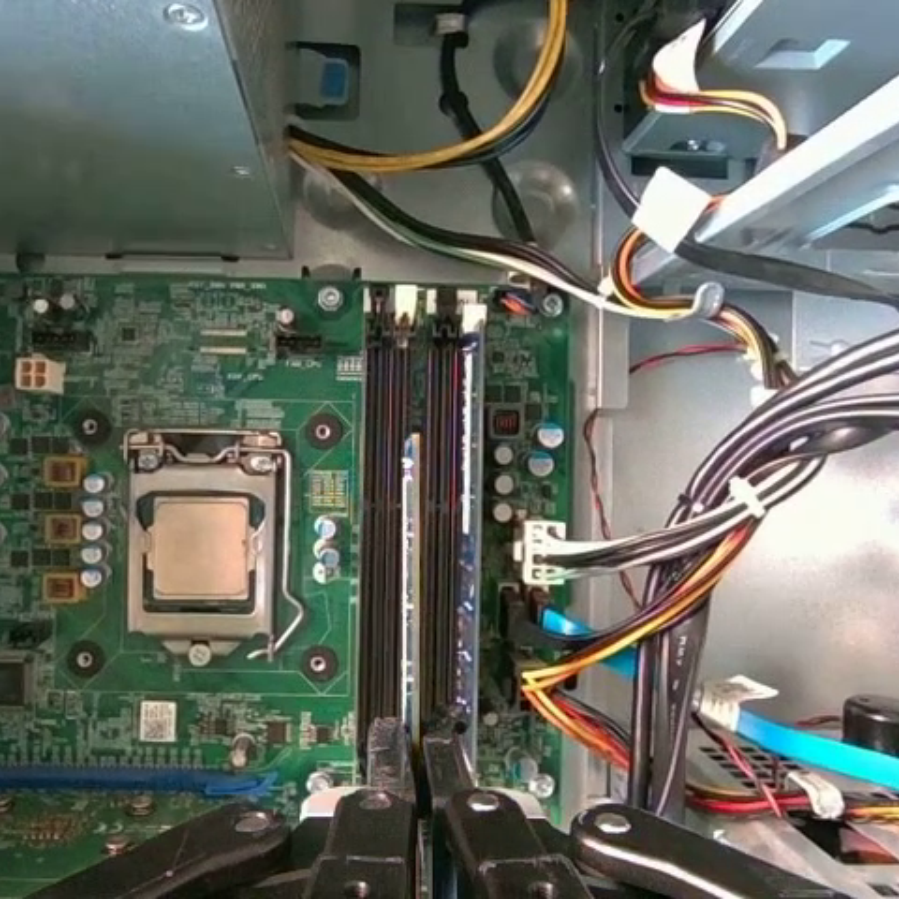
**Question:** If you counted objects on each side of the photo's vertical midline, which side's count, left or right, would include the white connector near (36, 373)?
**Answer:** Left.

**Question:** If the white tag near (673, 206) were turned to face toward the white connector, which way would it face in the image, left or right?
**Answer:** Left.

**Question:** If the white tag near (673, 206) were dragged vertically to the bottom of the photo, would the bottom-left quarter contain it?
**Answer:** No.

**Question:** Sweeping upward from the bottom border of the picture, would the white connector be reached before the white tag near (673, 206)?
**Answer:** Yes.

